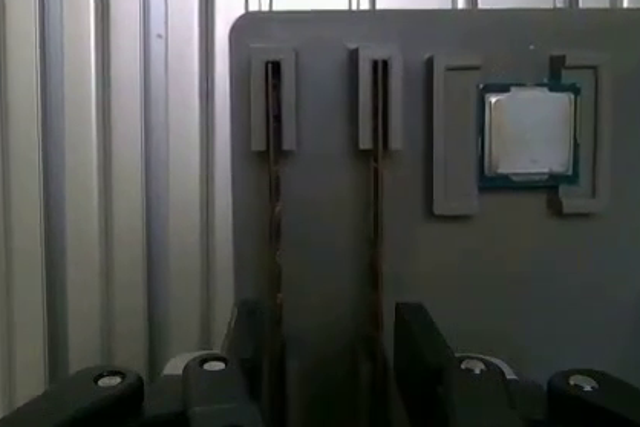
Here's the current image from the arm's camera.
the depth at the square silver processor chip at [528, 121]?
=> around 21.3 centimetres
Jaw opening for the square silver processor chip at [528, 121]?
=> around 3.3 centimetres
